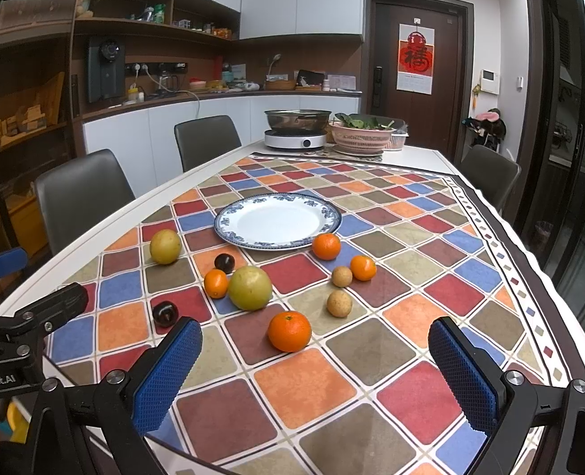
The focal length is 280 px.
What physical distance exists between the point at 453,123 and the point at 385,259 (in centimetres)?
240.4

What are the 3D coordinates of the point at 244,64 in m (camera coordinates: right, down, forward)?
(-0.477, -1.595, 2.172)

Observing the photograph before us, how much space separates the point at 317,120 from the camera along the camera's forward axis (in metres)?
0.935

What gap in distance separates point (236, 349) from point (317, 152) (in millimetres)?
874

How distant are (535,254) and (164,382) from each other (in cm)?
222.6

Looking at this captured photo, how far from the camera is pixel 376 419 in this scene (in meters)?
0.178

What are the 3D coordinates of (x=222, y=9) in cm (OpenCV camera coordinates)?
(-60.3, -178.4, 156.5)

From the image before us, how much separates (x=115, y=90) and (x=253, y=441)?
5.571 feet

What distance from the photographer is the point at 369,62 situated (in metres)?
1.984

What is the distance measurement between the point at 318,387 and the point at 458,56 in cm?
275.6

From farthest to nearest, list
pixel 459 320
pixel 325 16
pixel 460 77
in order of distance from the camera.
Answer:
pixel 460 77 → pixel 325 16 → pixel 459 320

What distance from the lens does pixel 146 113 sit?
109.3cm

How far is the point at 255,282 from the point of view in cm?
28.1

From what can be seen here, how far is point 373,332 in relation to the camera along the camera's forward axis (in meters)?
0.263

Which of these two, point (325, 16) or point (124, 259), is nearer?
point (124, 259)

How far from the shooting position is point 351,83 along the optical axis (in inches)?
79.52

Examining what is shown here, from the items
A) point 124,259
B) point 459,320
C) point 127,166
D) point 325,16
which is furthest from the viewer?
point 325,16

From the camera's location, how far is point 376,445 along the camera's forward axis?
0.157 metres

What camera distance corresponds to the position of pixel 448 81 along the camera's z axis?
190.6 cm

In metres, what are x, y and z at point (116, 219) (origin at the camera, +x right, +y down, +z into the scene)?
(-0.382, -0.037, 0.509)

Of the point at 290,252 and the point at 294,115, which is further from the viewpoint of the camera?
the point at 294,115

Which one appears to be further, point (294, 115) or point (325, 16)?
point (325, 16)

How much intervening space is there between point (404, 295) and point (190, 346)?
0.897ft
